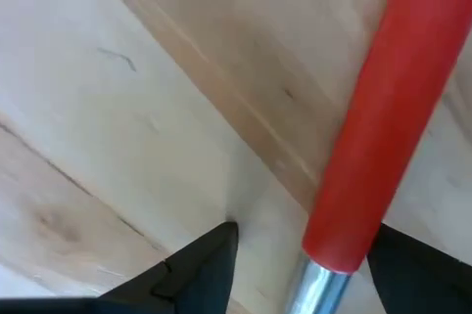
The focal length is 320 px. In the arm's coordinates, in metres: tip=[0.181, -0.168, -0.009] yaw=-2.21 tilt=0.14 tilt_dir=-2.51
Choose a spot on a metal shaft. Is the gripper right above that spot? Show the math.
Metal shaft: at (310, 305)
Spot straight below the gripper: (301, 234)
Error right in the image ≈ 0.001 m
Error up in the image ≈ -0.022 m
Image right, in the arm's axes = (cos(yaw), sin(yaw)) = (cos(-2.21), sin(-2.21)) = (-0.597, -0.803)
Image up, in the arm's axes = (-sin(yaw), cos(yaw)) = (0.803, -0.597)
Move = error right * image right + error up * image up = 0.001 * (-0.597, -0.803) + (-0.022) * (0.803, -0.597) = (-0.018, 0.012) m
New position = tip + move = (0.181, -0.168) + (-0.018, 0.012) = (0.163, -0.156) m
Length of the move = sqrt((-0.018)^2 + 0.012^2) = 0.022 m
Lined up (within 0.02 m)? 0.022 >= 0.02, so no
